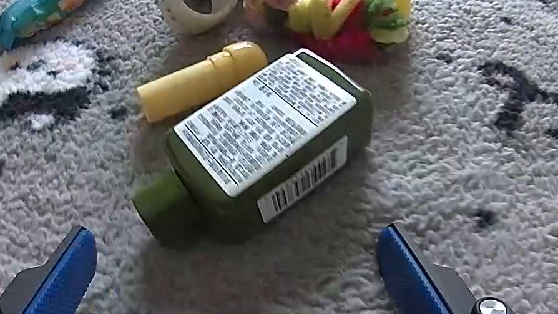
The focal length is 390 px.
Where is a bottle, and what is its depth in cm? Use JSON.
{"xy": [259, 147], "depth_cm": 11.4}
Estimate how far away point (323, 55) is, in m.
0.173
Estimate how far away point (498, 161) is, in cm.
12.4
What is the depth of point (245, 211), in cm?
10.9
